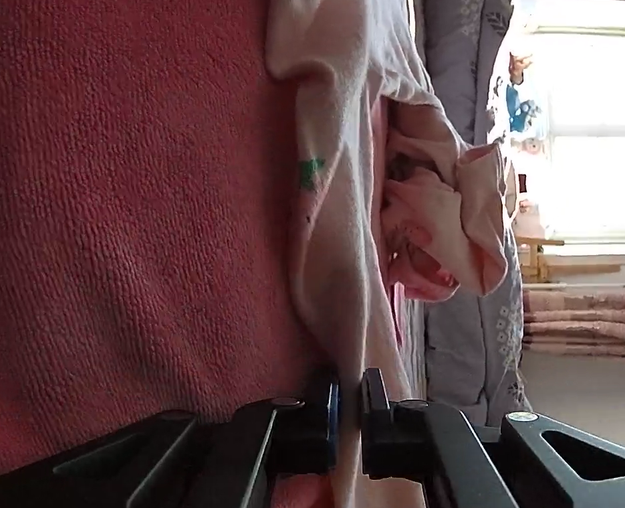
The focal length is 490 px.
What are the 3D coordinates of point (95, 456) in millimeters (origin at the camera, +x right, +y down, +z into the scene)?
(-37, 33, 73)

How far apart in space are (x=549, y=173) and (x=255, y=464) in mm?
3317

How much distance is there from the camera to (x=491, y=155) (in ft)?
1.446

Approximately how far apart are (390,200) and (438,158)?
6.1 centimetres

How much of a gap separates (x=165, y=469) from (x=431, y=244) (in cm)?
35.0

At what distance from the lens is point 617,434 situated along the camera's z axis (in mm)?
1895

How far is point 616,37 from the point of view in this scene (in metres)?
2.695

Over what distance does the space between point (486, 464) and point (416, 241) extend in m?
0.334

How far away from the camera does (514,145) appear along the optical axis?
296.9 cm

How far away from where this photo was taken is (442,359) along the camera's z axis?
99.0 cm

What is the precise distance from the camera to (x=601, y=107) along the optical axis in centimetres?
283.0

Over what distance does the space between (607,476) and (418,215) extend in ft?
1.105

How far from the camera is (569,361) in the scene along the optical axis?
7.489 feet

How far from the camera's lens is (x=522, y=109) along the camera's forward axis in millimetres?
2898

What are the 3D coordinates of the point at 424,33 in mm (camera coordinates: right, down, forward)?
(242, -491, 1017)

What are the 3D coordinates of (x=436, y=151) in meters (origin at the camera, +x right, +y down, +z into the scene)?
(0.105, -0.088, 0.412)

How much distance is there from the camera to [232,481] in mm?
67

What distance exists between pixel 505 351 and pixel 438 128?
757 mm
